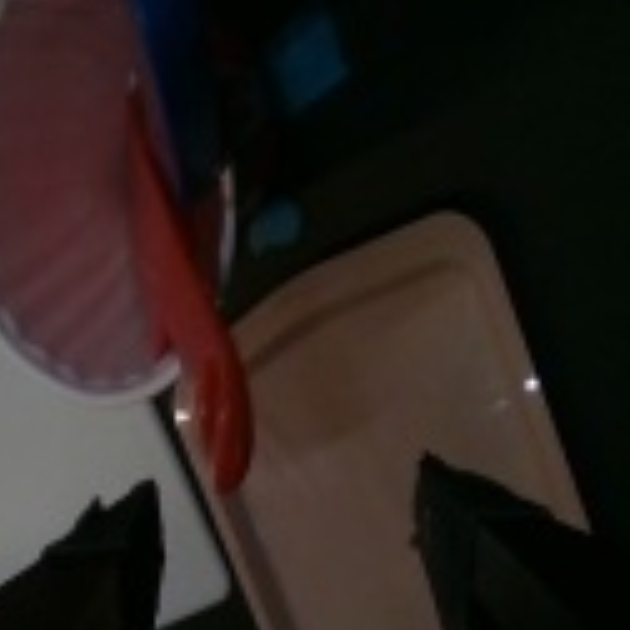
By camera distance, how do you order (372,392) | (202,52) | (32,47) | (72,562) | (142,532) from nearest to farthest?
1. (72,562)
2. (142,532)
3. (202,52)
4. (32,47)
5. (372,392)

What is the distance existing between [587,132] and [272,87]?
11.6cm

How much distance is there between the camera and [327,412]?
0.341m

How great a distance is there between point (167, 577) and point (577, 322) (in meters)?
0.217

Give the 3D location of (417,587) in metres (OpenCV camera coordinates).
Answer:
(0.046, 0.092, 0.350)

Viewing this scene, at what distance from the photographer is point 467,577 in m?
0.123

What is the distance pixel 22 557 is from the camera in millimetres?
414

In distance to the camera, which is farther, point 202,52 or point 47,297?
point 47,297

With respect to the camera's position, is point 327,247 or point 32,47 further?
point 327,247

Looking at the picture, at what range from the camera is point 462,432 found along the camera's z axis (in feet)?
1.068

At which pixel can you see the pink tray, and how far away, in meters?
(377,582), 0.355 meters

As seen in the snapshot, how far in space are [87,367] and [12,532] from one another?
207 mm

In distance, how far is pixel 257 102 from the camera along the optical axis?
0.967 feet

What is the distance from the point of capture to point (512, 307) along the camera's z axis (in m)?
0.299

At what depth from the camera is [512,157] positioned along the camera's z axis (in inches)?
11.66

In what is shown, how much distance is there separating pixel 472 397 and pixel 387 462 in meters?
0.043

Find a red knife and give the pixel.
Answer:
[202, 322]

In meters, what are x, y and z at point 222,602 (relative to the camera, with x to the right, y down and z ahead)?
(-0.047, 0.108, 0.384)

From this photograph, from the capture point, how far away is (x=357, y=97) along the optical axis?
12.04 inches
